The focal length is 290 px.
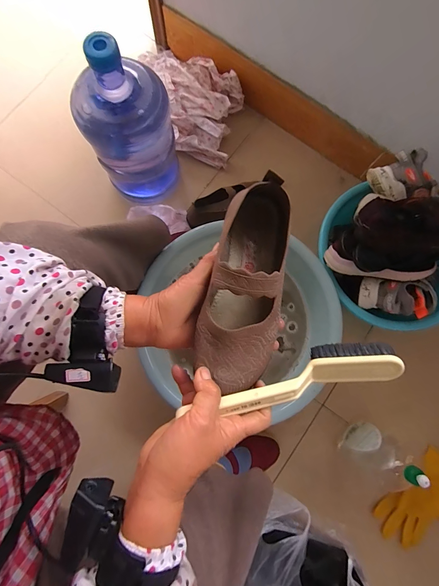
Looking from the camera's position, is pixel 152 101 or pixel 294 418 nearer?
pixel 152 101

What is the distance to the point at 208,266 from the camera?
0.324m

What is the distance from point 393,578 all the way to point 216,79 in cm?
164.8

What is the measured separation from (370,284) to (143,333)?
0.536 metres

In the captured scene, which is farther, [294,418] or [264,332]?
[294,418]

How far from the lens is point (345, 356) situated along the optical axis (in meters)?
0.304

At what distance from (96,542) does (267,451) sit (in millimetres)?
552

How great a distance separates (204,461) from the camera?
10.07 inches

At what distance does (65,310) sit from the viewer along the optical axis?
27.6cm

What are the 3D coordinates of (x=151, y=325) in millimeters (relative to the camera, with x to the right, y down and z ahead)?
(-72, 35, 304)

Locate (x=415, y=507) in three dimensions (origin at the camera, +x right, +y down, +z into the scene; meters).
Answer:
(0.495, 0.542, 0.727)

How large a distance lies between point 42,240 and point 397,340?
43.08 inches

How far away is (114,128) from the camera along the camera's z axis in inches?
21.50

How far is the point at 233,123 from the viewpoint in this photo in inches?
34.16

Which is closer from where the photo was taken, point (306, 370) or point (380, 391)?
point (306, 370)

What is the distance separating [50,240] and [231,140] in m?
0.715

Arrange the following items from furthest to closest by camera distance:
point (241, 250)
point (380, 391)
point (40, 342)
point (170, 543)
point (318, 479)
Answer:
point (380, 391) > point (318, 479) > point (241, 250) > point (40, 342) > point (170, 543)

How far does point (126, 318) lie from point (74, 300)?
53mm

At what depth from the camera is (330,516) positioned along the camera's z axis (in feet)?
2.250

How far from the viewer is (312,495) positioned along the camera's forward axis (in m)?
0.722

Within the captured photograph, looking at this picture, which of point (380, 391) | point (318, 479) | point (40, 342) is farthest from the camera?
point (380, 391)

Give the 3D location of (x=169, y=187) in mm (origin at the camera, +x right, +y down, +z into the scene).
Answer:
(-139, -293, 798)

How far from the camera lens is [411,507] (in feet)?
2.389
